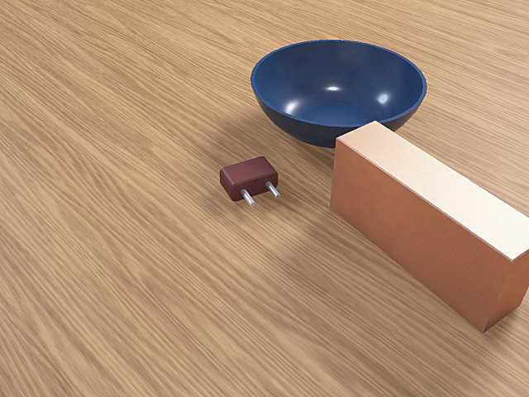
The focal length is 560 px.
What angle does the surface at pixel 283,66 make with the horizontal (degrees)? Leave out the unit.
64
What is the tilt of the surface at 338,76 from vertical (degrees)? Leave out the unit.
43
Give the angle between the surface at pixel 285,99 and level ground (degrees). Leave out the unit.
41
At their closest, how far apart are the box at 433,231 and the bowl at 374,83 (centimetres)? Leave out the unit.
1.7
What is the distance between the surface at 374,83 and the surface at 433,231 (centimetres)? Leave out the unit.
20.8
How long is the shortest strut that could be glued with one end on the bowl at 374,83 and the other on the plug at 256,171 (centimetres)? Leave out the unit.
2.7
